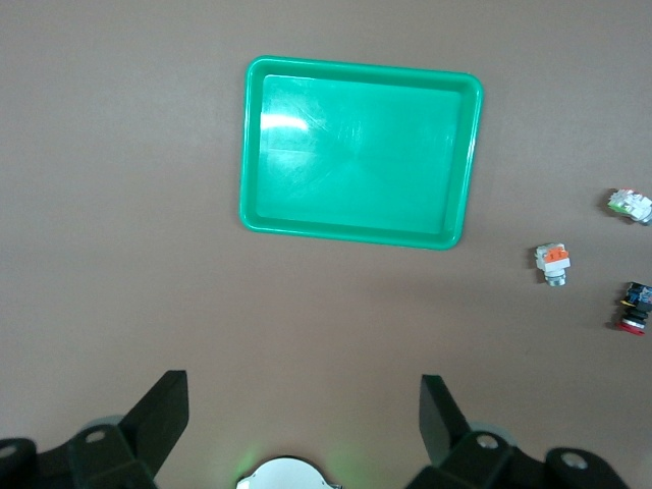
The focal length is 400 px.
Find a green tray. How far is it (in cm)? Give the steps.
Location: (359, 150)
Endpoints: (243, 142), (470, 163)
Span in the image = √((470 − 243)² + (163 − 142)²) = 228 px
True span ≈ 33.5 cm
Distance = focal length × true span / span in the image = 400 × 33.5 / 228 = 58.8 cm
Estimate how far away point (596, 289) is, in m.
0.632
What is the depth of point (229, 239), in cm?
63.6
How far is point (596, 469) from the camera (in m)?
0.094
